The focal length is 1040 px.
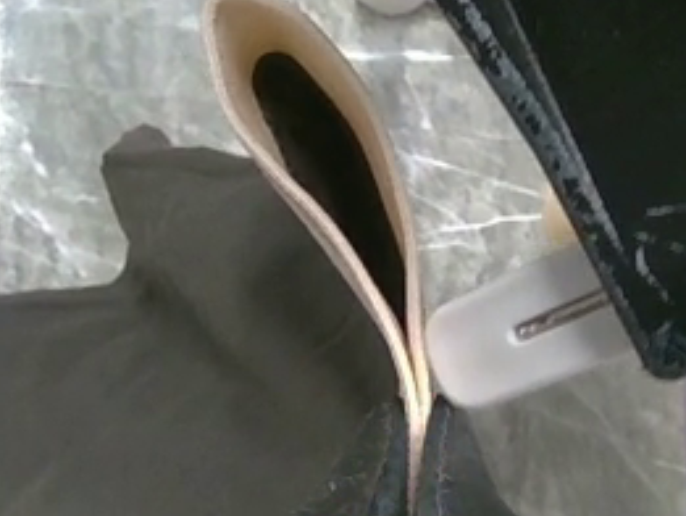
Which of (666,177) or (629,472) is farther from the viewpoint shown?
(629,472)

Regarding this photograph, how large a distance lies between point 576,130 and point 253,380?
0.131 m

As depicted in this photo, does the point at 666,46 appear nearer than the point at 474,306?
Yes

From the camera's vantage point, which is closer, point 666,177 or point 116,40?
point 666,177

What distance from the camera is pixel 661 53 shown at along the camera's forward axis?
0.333 feet

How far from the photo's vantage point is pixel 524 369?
0.127 meters

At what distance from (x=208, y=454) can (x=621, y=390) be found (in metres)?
0.443

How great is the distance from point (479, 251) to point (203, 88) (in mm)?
178

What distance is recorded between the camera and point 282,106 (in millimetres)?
161

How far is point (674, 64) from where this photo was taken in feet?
0.331

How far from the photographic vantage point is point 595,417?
0.608 meters

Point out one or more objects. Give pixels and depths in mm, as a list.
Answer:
- small white clip (521, 340): 127 mm

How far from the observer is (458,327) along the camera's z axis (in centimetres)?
13.1

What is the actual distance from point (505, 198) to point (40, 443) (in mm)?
388

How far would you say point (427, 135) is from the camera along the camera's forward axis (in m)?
0.581

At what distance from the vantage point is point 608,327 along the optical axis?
0.121 meters

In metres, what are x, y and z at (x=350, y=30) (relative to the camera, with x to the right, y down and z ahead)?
(0.005, -0.123, 0.568)

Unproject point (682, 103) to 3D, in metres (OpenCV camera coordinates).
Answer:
(0.034, -0.015, 0.101)
